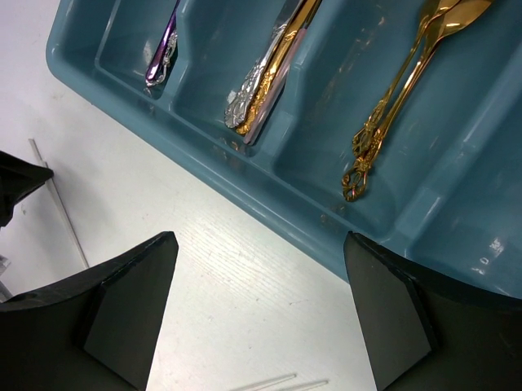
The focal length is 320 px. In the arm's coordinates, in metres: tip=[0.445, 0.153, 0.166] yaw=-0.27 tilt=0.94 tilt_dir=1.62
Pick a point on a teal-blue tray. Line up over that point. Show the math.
Teal-blue tray: pixel (441, 204)
Going straight down, the gripper lands at: (302, 226)
Error right in the image: about 0.084 m
Error up in the image: about 0.014 m
Image right, in the arm's axes = (cos(yaw), sin(yaw)) = (cos(-0.27), sin(-0.27)) = (0.964, -0.267)
Image up, in the arm's axes = (-sin(yaw), cos(yaw)) = (0.267, 0.964)
Move = error right * image right + error up * image up = 0.084 * (0.964, -0.267) + 0.014 * (0.267, 0.964) = (0.085, -0.009) m
Goal = tip + move = (0.445, 0.153) + (0.085, -0.009) = (0.530, 0.144) m
Distance to move = sqrt(0.085^2 + (-0.009)^2) = 0.085 m
Lined up before the move (within 0.02 m)? 0.085 >= 0.02, so no
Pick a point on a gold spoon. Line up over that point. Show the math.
Gold spoon: pixel (450, 24)
Going straight down, the gripper lands at: (302, 226)
Error right in the image: about 0.096 m
Error up in the image: about 0.146 m
Image right, in the arm's axes = (cos(yaw), sin(yaw)) = (cos(-0.27), sin(-0.27)) = (0.964, -0.267)
Image up, in the arm's axes = (-sin(yaw), cos(yaw)) = (0.267, 0.964)
Move = error right * image right + error up * image up = 0.096 * (0.964, -0.267) + 0.146 * (0.267, 0.964) = (0.132, 0.115) m
Goal = tip + move = (0.445, 0.153) + (0.132, 0.115) = (0.577, 0.268) m
Distance to move = sqrt(0.132^2 + 0.115^2) = 0.175 m
Lined up before the move (within 0.02 m)? 0.175 >= 0.02, so no
